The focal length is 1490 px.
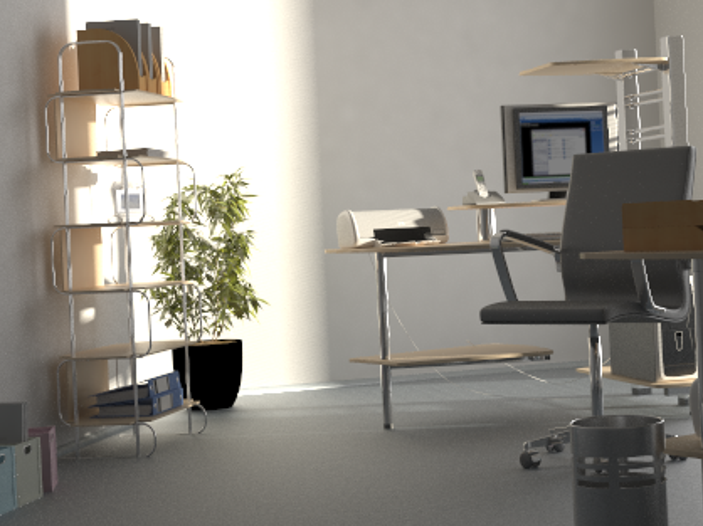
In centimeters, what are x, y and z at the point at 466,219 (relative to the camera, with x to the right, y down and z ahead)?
(62, -23, 793)

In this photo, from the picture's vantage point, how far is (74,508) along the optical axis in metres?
4.69

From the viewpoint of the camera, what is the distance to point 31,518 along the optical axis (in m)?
4.57

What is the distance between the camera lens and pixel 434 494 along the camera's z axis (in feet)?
14.9

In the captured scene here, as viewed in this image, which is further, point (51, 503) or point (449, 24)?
point (449, 24)

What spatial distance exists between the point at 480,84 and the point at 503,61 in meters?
0.19

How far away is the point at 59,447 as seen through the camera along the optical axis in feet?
19.3

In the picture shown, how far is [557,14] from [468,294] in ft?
5.29

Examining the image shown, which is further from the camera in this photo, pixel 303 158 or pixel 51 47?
pixel 303 158

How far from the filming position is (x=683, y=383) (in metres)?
5.86

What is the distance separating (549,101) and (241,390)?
7.42ft

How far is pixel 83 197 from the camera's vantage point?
6.22m

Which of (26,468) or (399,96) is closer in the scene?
(26,468)

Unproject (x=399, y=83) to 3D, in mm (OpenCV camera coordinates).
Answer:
(254, -948, 7834)

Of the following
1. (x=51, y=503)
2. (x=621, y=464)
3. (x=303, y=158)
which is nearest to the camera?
(x=621, y=464)

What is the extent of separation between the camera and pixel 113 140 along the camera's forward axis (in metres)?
6.56

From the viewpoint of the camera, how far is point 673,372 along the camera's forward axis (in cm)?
593

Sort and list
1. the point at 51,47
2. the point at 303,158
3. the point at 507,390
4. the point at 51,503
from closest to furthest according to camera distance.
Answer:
the point at 51,503
the point at 51,47
the point at 507,390
the point at 303,158

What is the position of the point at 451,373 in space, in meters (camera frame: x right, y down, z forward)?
(0.53, 0.59, 7.90)

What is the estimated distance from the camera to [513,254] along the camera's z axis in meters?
8.00

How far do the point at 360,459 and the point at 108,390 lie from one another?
125cm

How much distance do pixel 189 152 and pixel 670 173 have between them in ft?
10.4

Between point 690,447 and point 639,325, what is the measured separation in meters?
2.71
